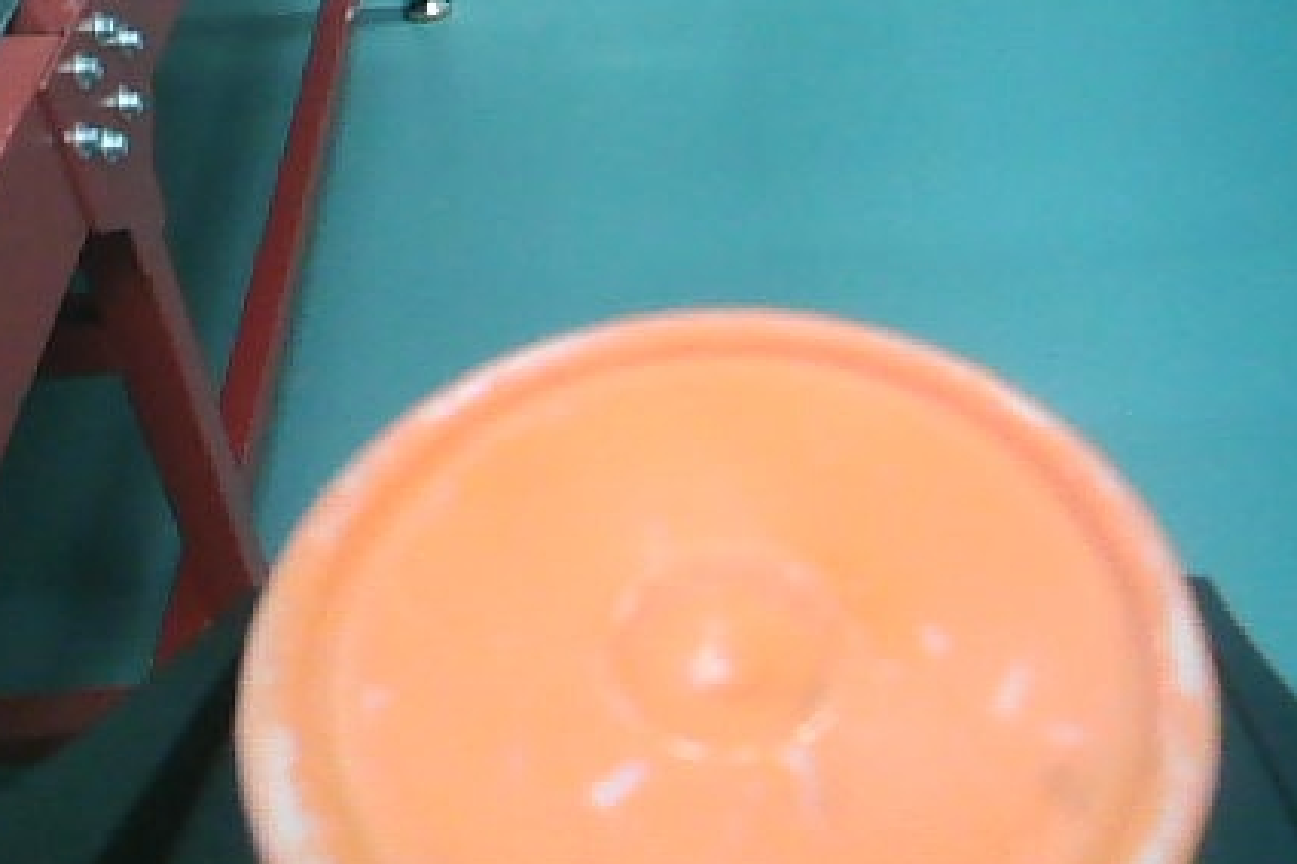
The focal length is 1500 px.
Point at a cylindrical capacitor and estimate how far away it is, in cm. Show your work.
Position in the image: (727, 670)
Edge pixels: (242, 680), (1213, 680)
Span in pixels = 1213 − 242 = 971 px
True span ≈ 5.5 cm
Depth = focal length × true span / span in pixels = 1500 × 5.5 / 971 = 8.5 cm
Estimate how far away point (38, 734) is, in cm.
115.9
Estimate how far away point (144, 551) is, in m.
1.468
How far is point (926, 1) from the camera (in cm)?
223.9
